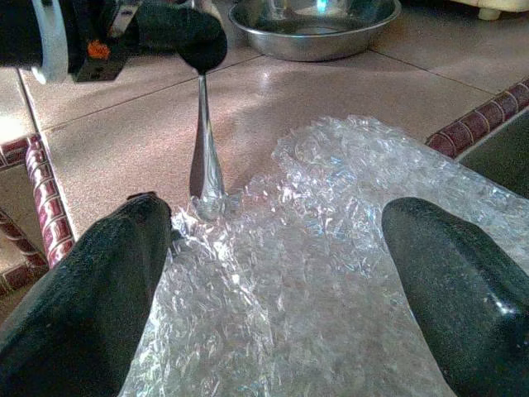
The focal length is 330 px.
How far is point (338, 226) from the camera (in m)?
0.118
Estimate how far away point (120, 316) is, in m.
0.064
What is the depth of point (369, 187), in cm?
12.8
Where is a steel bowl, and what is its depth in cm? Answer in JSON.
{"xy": [333, 20], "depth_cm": 35.2}
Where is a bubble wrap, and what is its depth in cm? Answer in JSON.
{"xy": [279, 299], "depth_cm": 10.0}
